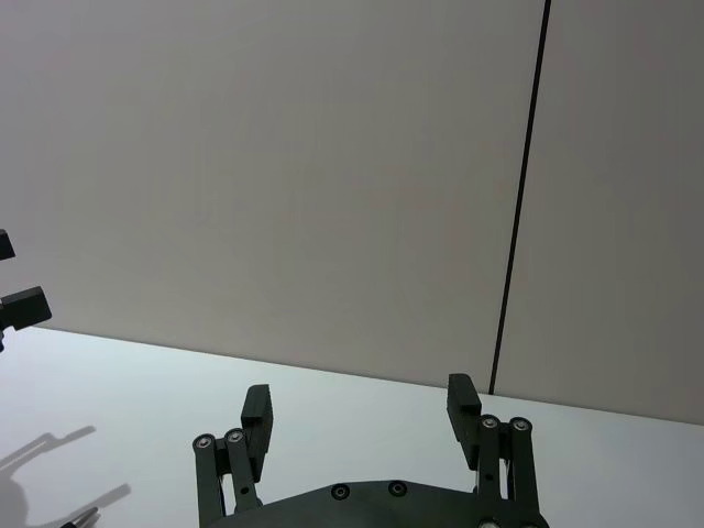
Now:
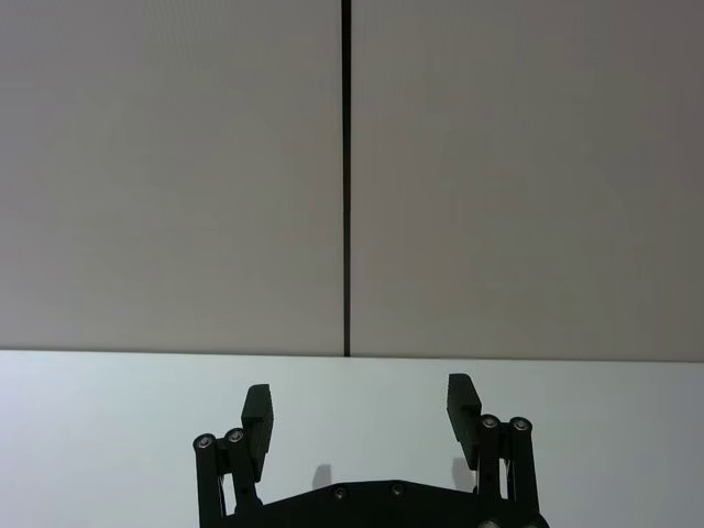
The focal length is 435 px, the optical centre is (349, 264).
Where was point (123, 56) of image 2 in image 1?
[403, 172]
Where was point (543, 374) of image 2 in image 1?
[660, 423]
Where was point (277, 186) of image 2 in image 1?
[469, 249]
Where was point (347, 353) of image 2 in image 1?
[492, 389]
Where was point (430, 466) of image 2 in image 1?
[568, 467]
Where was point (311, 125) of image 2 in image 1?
[498, 212]
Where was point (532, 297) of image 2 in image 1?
[644, 347]
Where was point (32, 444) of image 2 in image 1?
hidden
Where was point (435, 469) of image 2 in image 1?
[572, 468]
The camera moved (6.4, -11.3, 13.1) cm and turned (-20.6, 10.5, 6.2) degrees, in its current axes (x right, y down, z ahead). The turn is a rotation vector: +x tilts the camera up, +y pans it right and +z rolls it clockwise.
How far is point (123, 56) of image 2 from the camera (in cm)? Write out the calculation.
Match in image 1: (403, 172)
Lens distortion: small
Corrected for the turn = (403, 172) rotated by (20.6, -10.5, -6.2) degrees = (303, -15)
Shift in x = 303 - 123 = 180 px
Pixels from centre = 303 - 349 = -46 px
Depth = (focal length * move right - pixels from centre * move ahead) / shift = (435 * 6.4 - (-46) * 13.1) / 180 = (2784 - (-602.6)) / 180 = 3386.6 / 180 = 18.8 cm
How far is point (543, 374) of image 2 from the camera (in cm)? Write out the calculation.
Match in image 1: (660, 423)
Lens distortion: small
Corrected for the turn = (660, 423) rotated by (20.6, -10.5, -6.2) degrees = (546, 228)
Shift in y = 228 - 374 = -146 px
Pixels from centre = 228 - 264 = -36 px
Depth = (focal length * move down - pixels from centre * move ahead) / shift = (435 * (-11.3) - (-36) * 13.1) / (-146) = (-4915.5 - (-471.6)) / (-146) = -4443.9 / (-146) = 30.4 cm
